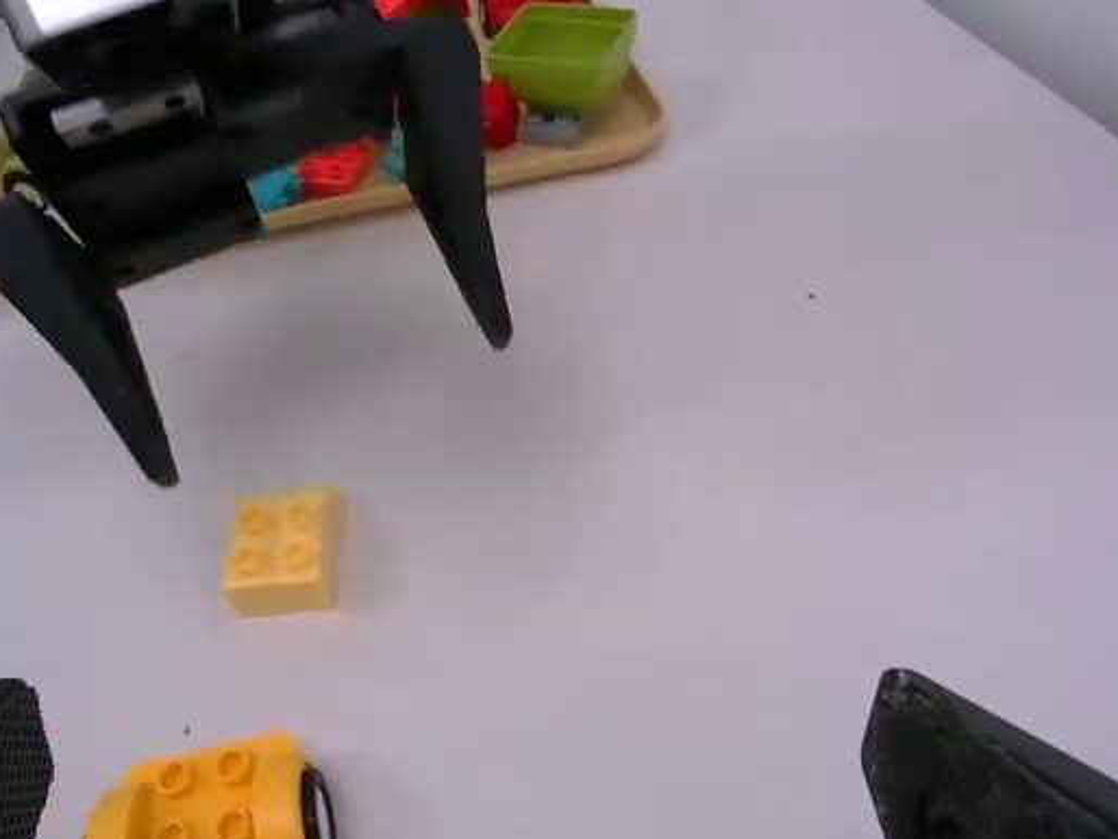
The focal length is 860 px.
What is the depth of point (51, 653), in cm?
28.3
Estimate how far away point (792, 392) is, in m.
0.320
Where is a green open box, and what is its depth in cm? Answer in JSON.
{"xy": [564, 57], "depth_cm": 45.7}
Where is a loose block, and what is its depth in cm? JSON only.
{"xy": [286, 551], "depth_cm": 27.3}
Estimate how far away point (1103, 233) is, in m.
0.357
